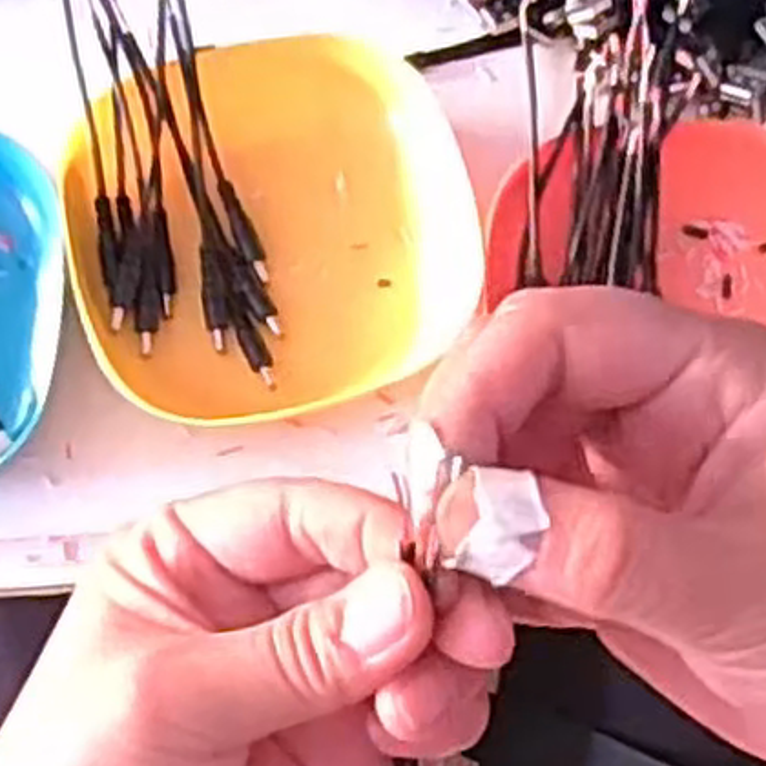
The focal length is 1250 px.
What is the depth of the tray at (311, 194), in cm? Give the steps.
Edges: (64, 234), (483, 234)
True span ≈ 15.2 cm
Span in the image = 483 - 64 = 419 px
Distance from the camera = focal length × true span / span in the image = 1250 × 15.2 / 419 = 45.3 cm
